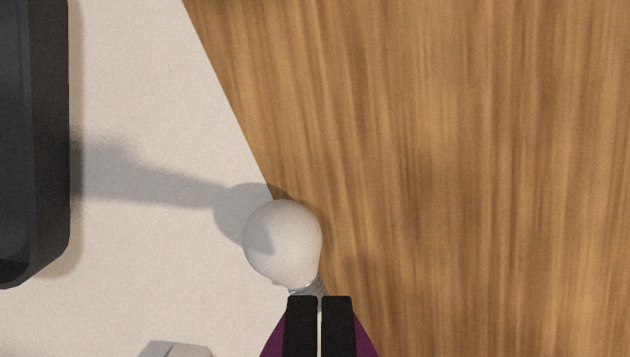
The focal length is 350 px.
Input: The bulb at pixel (286, 247): less than 35 centimetres from camera?
Output: Yes.
Input: dist the bulb at pixel (286, 247) to the point at (56, 235)?
Output: ~11.5 centimetres.
Input: What depth would a depth sensor at the camera report for the point at (134, 125)?
Output: ~16.4 centimetres.
